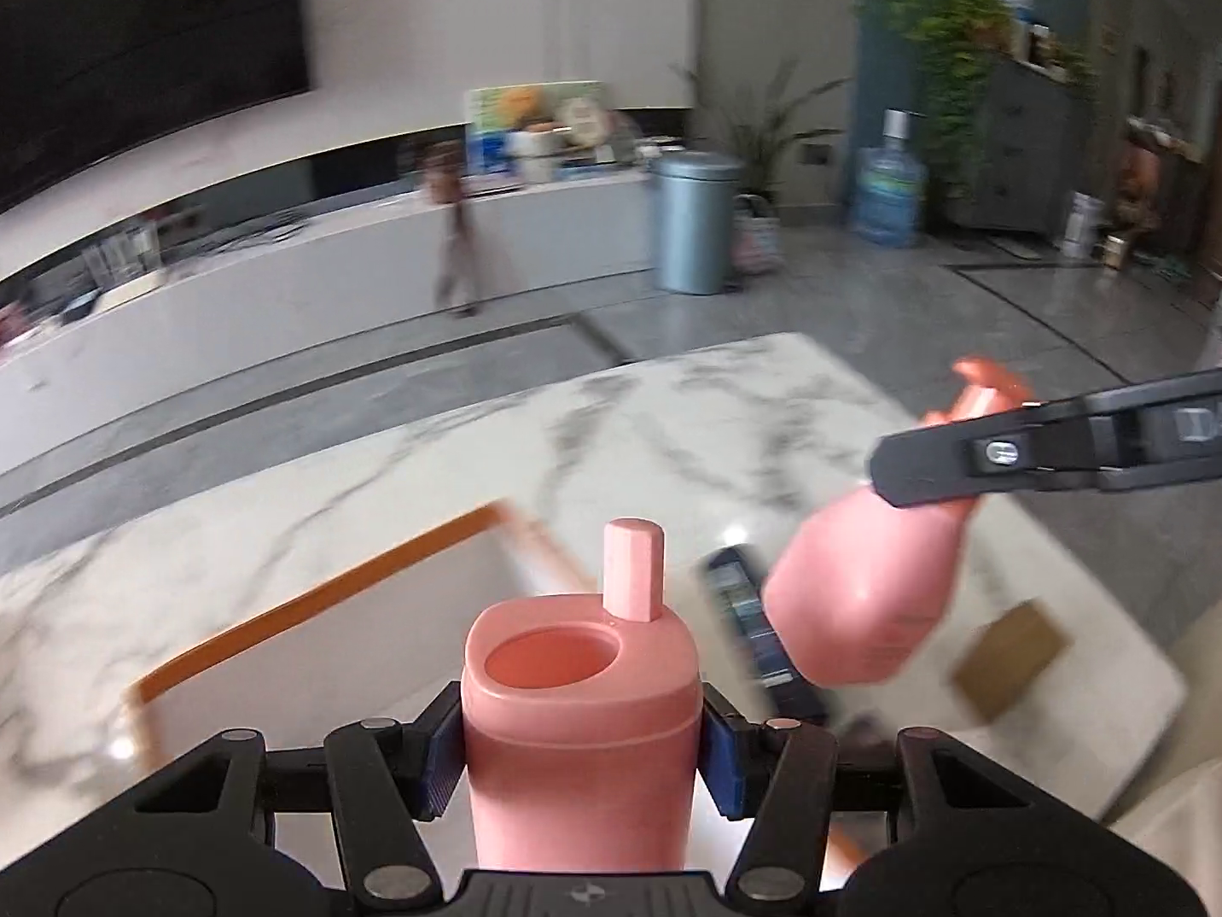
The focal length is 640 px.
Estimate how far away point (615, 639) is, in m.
0.128
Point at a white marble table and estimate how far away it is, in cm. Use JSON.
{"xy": [670, 437], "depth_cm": 54.6}
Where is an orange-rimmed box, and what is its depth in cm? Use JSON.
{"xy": [311, 608], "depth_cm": 28.5}
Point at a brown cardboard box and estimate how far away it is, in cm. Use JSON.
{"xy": [1011, 659], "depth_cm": 30.6}
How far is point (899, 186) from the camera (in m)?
2.001
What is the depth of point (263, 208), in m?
1.504
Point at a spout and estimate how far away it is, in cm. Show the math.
Pixel: (634, 573)
Endpoints: (632, 621), (634, 518)
Size in pixels = sqrt((634 - 632)^2 + (621 - 518)^2) = 103 px
True size ≈ 2.1 cm
Distance = focal length * true size / size in pixels = 640 * 2.1 / 103 = 13.0 cm
